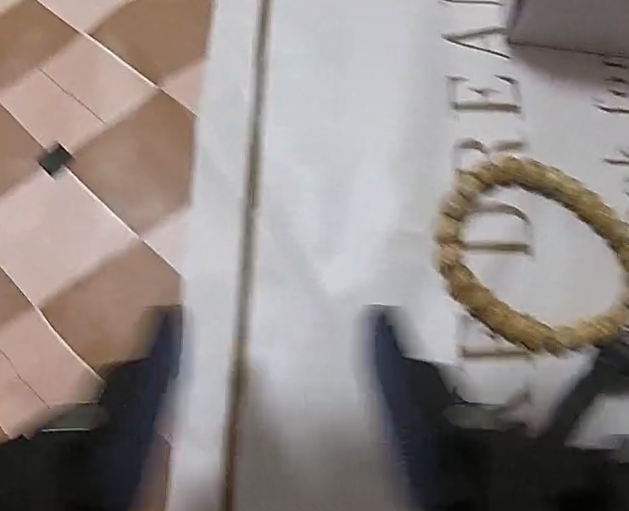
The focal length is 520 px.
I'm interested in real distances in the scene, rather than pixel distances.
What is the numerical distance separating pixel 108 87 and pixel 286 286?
10.8cm

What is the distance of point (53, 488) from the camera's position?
0.064 m

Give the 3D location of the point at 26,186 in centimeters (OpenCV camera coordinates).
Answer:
(-11.5, -2.5, 18.4)

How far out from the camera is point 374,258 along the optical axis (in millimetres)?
174

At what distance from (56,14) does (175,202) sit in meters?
0.114

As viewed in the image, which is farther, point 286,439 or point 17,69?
point 17,69

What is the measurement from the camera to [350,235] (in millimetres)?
176

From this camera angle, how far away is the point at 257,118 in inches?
7.27

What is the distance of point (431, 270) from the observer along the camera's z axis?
17.3 centimetres

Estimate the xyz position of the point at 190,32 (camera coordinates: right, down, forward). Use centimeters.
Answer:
(-5.0, -9.0, 19.2)

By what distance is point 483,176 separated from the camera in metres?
0.177

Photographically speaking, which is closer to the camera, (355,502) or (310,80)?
(355,502)

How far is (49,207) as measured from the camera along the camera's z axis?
0.598 ft

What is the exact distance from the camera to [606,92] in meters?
0.181

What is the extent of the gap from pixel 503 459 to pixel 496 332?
10.1 centimetres

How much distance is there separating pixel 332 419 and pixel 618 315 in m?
0.108

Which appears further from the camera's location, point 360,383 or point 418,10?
point 418,10

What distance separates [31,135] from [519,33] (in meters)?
0.203

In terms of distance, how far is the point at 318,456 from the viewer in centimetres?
16.4

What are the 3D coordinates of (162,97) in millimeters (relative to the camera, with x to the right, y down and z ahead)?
(-59, -60, 188)

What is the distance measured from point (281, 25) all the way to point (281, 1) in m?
0.013
